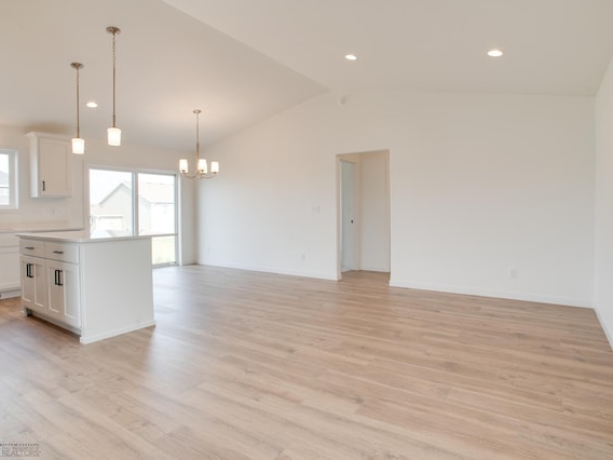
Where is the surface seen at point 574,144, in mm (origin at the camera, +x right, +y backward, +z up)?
(3167, -4347, 1012)

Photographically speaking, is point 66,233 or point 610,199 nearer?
point 610,199

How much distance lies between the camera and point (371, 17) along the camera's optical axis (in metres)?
3.28

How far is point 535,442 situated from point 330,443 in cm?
106

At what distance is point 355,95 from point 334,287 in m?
3.07

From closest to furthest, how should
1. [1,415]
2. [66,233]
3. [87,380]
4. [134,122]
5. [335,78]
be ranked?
1. [1,415]
2. [87,380]
3. [66,233]
4. [335,78]
5. [134,122]

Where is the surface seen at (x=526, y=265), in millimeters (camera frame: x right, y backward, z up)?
(2805, -4725, -448)

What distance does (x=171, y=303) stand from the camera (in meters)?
4.93

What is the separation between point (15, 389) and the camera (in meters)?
2.62

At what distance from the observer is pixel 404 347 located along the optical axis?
10.7 feet

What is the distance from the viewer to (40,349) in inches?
133

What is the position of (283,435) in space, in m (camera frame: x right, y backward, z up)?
(-0.12, -2.02, -1.09)

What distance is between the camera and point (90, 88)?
198 inches

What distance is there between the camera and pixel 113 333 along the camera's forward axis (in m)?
3.68

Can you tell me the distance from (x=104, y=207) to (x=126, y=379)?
17.1 ft

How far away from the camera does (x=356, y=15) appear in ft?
10.8

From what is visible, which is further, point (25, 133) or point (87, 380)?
point (25, 133)

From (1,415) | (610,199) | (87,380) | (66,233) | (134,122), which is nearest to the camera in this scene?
(1,415)

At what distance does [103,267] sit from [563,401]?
12.4 feet

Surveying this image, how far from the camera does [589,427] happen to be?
79.8 inches

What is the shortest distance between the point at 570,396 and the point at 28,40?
5657mm

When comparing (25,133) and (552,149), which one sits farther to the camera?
(25,133)

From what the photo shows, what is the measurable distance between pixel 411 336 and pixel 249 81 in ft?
13.6
